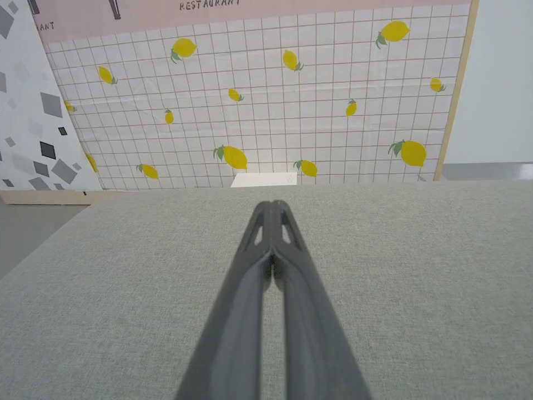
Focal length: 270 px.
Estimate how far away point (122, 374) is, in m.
0.196
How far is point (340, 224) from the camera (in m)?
0.319
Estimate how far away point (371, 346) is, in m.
0.191
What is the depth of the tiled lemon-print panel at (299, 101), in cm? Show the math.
Physical span ≈ 128.8 cm
Edges: (70, 116), (453, 91)
Apparent span = √((453 - 70)² + (116 - 91)²) = 384 px
Depth = focal length × physical span / apparent span = 270 × 128.8 / 384 = 90.6 cm
